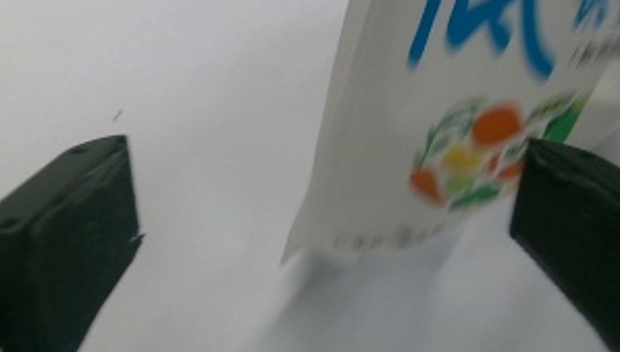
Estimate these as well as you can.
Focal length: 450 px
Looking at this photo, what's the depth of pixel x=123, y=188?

The depth is 9.0 cm.

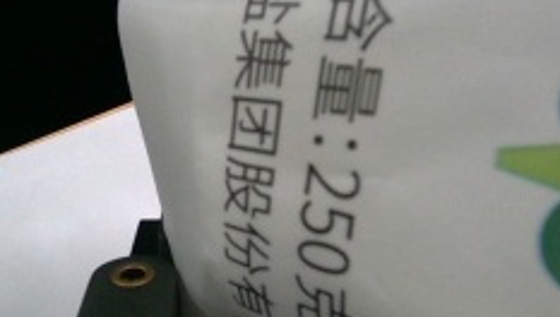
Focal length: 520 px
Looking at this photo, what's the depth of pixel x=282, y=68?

The depth is 6.8 cm.

